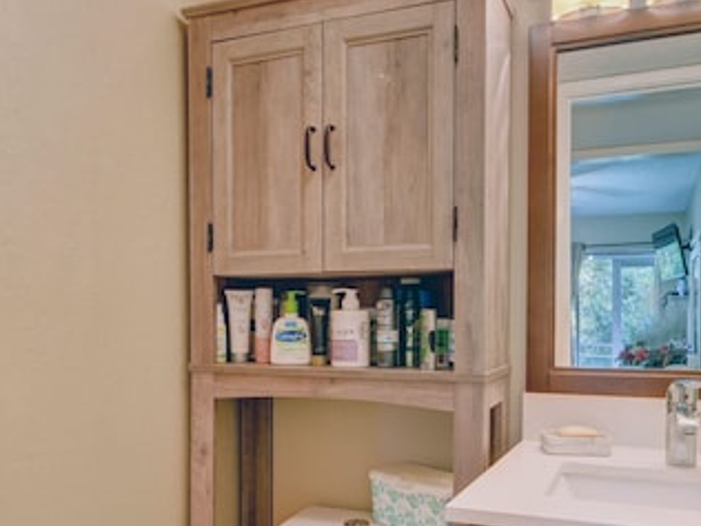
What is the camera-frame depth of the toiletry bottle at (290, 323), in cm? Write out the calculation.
Edge pixels: (291, 291), (290, 366)
Real span across the line of sight ≈ 18.8 cm
Span in the image = √((291 − 290)² + (366 − 291)²) = 75 px
Focal length ≈ 620 px
Distance from the camera = focal length × real span ÷ span in the image = 620 × 18.8 ÷ 75 = 155.4 cm
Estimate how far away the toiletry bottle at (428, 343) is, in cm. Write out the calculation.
Edge pixels: (428, 308), (428, 371)
Real span across the line of sight ≈ 15.4 cm
Span in the image = 371 − 308 = 63 px
Distance from the camera = focal length × real span ÷ span in the image = 620 × 15.4 ÷ 63 = 151.6 cm
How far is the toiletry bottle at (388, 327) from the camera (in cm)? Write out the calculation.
Edge pixels: (385, 286), (387, 368)
Real span across the line of sight ≈ 20.2 cm
Span in the image = √((387 − 385)² + (368 − 286)²) = 82 px
Distance from the camera = focal length × real span ÷ span in the image = 620 × 20.2 ÷ 82 = 152.7 cm
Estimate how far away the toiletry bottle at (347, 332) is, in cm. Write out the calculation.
Edge pixels: (350, 288), (350, 367)
Real span across the line of sight ≈ 19.4 cm
Span in the image = 367 − 288 = 79 px
Distance from the camera = focal length × real span ÷ span in the image = 620 × 19.4 ÷ 79 = 152.3 cm
